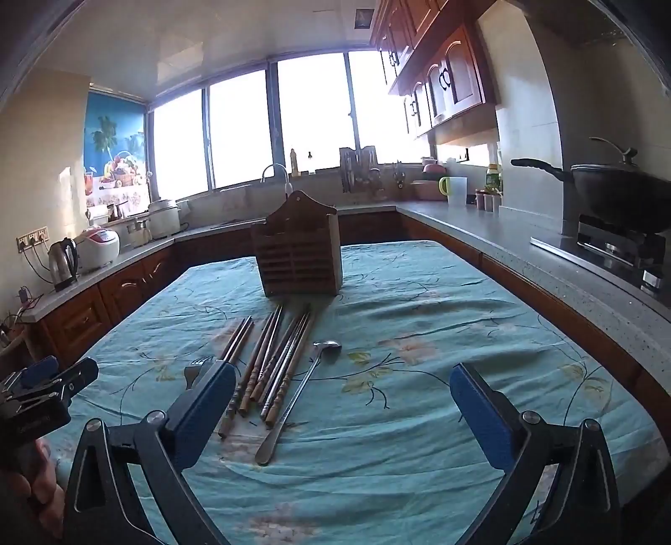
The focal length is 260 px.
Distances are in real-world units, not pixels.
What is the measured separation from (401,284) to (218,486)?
1.215ft

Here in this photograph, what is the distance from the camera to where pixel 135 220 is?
1.353 metres

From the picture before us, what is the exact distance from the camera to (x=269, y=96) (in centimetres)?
157.9

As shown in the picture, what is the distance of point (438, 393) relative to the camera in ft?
0.658

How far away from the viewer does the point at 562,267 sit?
0.286 meters

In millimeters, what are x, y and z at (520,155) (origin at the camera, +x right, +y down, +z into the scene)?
(624, -457, 644)

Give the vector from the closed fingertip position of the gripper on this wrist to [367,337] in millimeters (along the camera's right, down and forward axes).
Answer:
(30, 22, 168)

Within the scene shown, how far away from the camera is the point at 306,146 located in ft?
5.788

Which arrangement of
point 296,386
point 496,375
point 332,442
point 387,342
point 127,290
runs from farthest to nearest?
point 127,290 → point 387,342 → point 296,386 → point 496,375 → point 332,442

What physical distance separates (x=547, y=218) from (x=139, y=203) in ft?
8.212

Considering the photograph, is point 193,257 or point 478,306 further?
point 193,257

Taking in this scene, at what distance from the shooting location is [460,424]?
0.165 metres

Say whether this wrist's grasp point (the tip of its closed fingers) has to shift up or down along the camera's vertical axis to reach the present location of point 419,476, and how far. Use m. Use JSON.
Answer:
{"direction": "down", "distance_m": 0.091}

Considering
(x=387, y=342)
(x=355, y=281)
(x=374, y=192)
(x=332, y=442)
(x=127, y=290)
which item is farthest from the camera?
(x=374, y=192)

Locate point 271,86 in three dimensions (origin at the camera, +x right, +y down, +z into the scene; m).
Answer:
(-0.551, -1.600, 1.543)

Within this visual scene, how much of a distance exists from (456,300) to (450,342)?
9.8 cm

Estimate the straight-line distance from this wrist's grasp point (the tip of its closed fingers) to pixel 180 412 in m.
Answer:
0.083

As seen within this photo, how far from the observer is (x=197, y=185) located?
1.829 m

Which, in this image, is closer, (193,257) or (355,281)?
(355,281)

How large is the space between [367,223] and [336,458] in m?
1.342

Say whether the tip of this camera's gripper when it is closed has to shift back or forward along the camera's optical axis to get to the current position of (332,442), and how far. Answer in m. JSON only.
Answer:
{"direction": "forward", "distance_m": 0.044}

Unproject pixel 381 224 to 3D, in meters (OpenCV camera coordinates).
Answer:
(0.232, -0.354, 1.398)

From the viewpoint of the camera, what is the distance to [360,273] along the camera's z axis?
482 millimetres

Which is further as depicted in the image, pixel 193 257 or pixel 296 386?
pixel 193 257

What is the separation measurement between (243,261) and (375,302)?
46.4 cm

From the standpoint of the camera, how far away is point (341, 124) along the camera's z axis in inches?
67.60

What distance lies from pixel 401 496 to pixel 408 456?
0.107 ft
